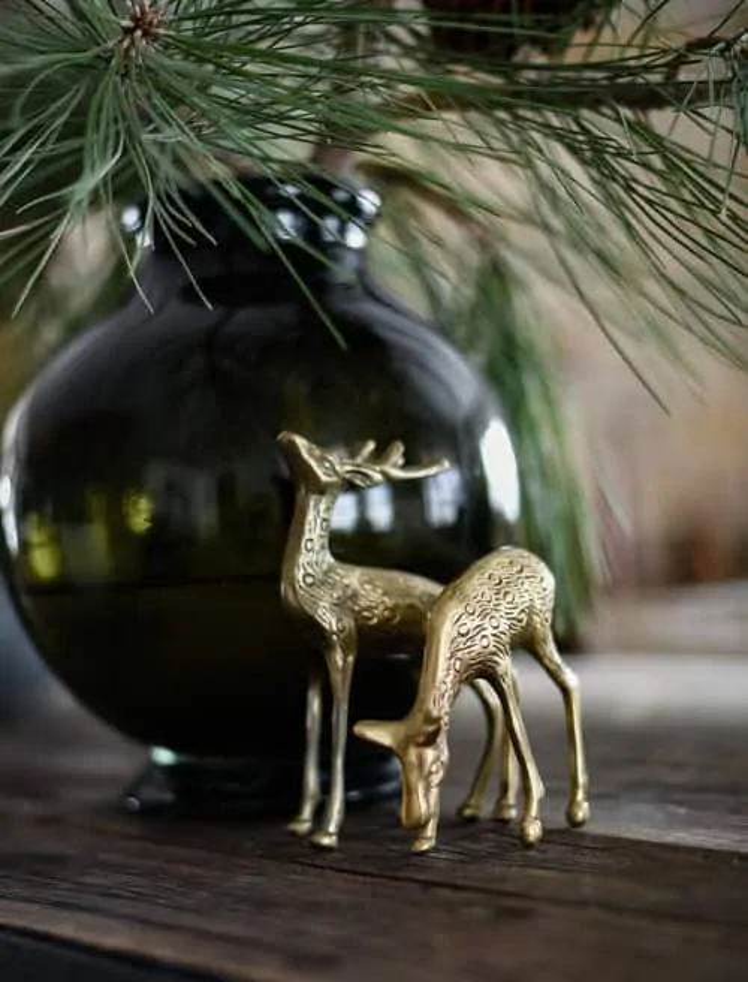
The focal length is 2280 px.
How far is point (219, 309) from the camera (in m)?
0.738
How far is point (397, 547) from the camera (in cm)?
71.9
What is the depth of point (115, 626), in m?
0.718
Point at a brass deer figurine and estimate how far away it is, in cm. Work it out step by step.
Pixel: (347, 604)
Opposite edges: (332, 846), (347, 460)
Size in pixels = sqrt((347 - 332)^2 + (846 - 460)^2) = 386 px
Real size: about 11.5 cm
Distance from the camera = focal length * real size / size in pixels = 2280 * 11.5 / 386 = 67.9 cm
